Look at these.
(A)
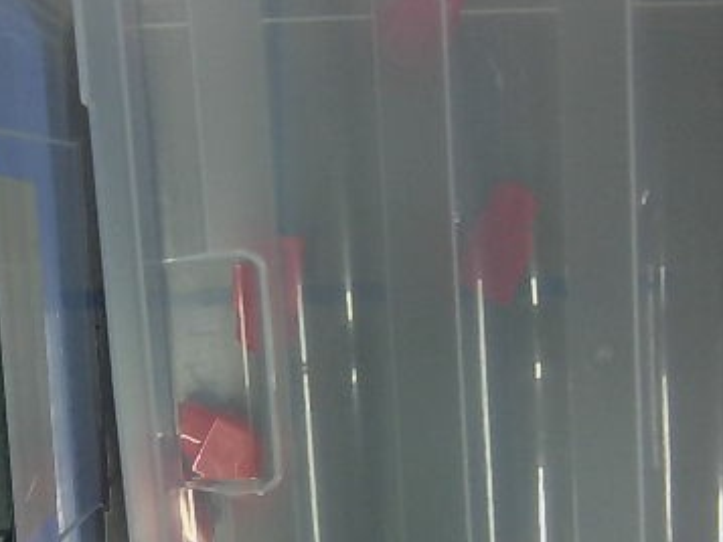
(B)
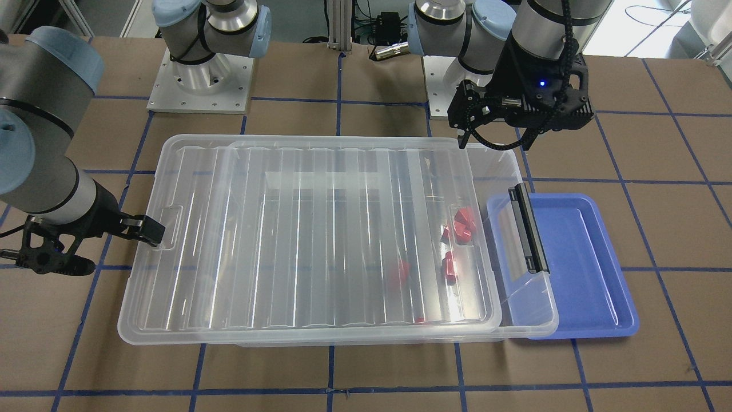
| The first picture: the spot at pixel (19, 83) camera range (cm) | 40 |
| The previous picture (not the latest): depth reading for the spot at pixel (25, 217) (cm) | 39 |
